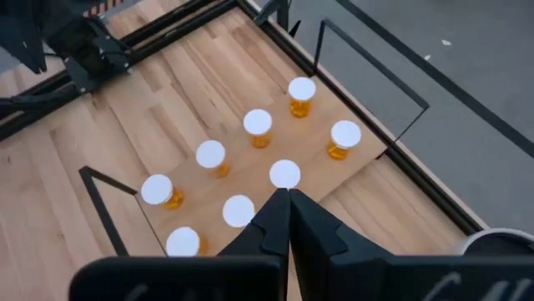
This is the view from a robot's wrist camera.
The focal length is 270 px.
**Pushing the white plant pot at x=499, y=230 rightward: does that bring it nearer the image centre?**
no

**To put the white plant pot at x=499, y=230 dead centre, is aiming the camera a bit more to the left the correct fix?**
no

